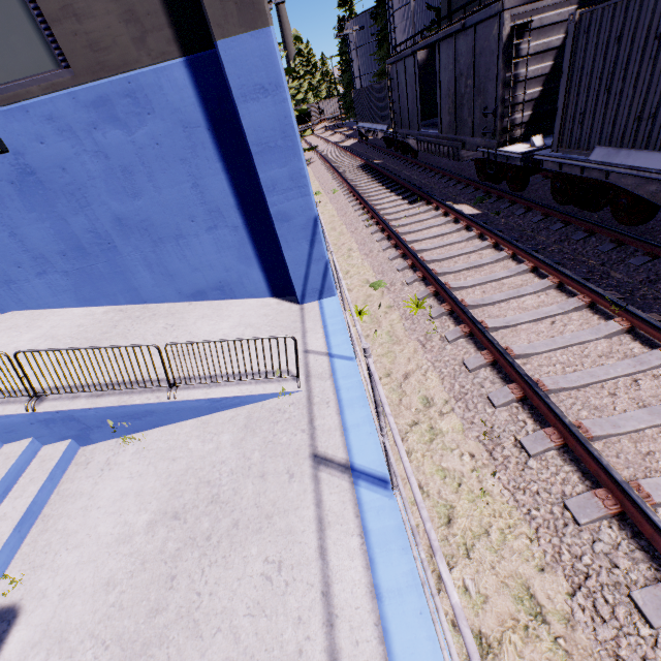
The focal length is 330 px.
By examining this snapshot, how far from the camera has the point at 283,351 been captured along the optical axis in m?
6.54

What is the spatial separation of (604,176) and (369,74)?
4956cm

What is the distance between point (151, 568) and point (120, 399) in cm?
268

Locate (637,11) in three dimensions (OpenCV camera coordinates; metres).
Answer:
(5.36, -5.55, 5.76)

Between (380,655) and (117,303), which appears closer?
(380,655)

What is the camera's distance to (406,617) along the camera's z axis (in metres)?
2.95

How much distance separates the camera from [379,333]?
655 cm

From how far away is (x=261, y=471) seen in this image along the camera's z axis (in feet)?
14.8

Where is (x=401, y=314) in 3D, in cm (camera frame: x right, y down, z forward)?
(148, -33, 689)

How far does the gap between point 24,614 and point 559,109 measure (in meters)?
12.9

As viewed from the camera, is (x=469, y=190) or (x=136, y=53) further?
(x=469, y=190)

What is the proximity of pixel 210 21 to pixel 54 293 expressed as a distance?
6.58m

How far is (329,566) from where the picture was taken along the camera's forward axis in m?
3.41

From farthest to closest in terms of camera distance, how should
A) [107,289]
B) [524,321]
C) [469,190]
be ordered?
[469,190] > [107,289] > [524,321]

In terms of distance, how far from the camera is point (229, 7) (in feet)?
16.9

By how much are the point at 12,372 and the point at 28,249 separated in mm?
2872

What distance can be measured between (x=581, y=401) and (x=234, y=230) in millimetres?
7020

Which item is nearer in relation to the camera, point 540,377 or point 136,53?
point 540,377

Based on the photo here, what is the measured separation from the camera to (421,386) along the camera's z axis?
5168 mm

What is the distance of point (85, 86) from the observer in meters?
5.81

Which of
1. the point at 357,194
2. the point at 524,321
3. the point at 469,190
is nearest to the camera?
the point at 524,321

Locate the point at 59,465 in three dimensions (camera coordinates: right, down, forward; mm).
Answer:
(-4281, 2128, 5219)

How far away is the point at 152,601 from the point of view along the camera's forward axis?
11.5ft
